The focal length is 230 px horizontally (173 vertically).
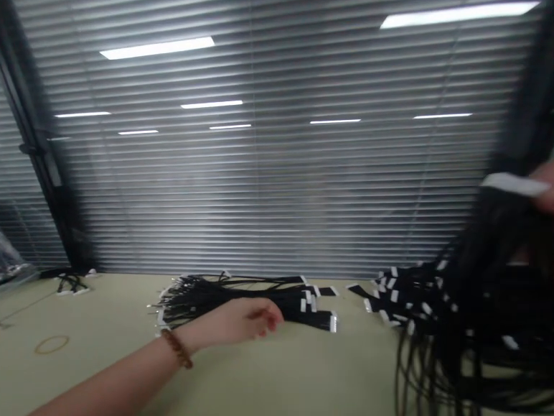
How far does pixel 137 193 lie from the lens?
1.927 feet

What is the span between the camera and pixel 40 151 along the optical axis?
1.627 feet

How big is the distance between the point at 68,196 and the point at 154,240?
0.27 metres

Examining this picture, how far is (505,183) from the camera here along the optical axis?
125 millimetres

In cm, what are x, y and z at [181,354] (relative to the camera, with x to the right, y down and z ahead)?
(-9.7, 19.9, 20.0)

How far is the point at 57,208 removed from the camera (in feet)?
1.73

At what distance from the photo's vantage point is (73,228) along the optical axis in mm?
550

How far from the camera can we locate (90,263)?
57.9 centimetres

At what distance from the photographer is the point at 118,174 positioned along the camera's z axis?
56.5 centimetres

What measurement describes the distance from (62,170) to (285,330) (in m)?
0.70

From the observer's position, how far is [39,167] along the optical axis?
499 millimetres

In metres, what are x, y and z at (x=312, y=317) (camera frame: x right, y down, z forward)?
(0.064, 0.269, 0.407)

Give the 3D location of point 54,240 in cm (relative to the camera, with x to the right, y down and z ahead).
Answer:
(-71.5, 13.2, 62.2)

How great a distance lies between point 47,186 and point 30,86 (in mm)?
293

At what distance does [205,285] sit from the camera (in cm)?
47.9

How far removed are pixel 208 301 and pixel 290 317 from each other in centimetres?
16.6
